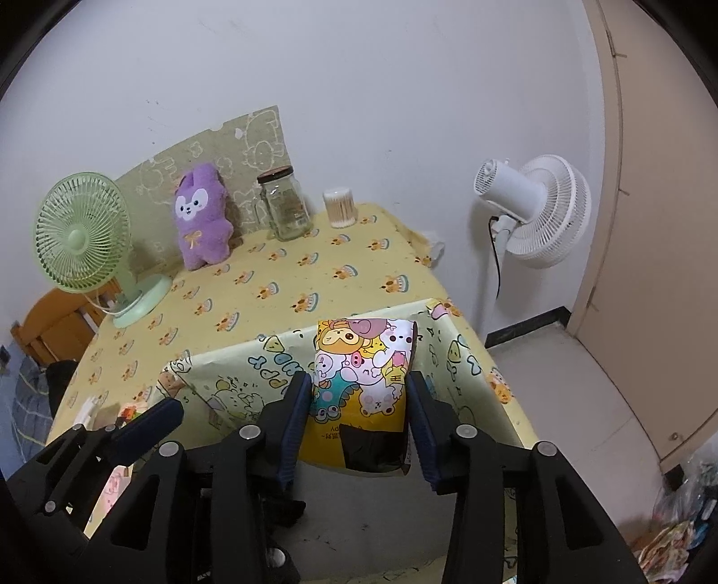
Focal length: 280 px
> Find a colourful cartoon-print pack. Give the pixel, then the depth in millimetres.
(363,386), 112 mm
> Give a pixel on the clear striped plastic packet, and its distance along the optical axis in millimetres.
no clear striped plastic packet in view
